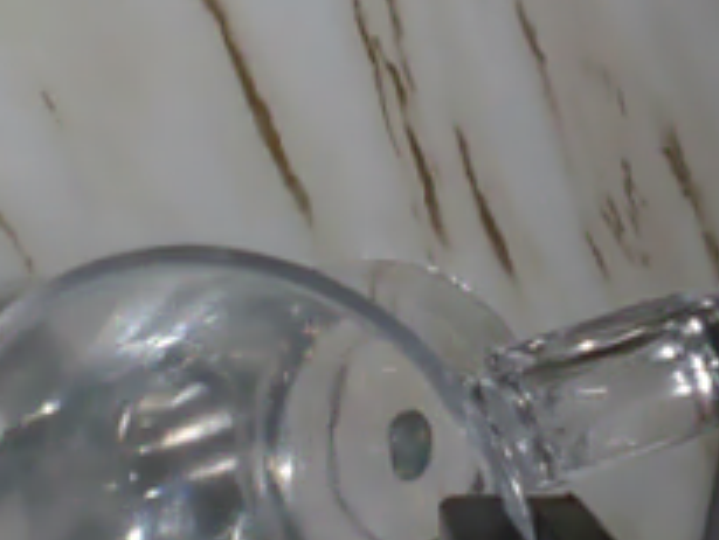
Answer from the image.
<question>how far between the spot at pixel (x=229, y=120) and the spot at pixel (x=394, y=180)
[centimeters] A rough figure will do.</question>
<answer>Roughly 9 cm in a straight line.</answer>
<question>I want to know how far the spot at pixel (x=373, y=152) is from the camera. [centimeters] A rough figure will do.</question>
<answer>The spot at pixel (x=373, y=152) sits about 52 cm away.</answer>
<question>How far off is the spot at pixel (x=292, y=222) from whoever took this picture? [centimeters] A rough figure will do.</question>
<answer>The depth is 49 cm.</answer>
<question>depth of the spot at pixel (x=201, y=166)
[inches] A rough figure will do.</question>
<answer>The depth is 18 in.</answer>
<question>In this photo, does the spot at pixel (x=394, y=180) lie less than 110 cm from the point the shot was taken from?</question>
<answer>yes</answer>
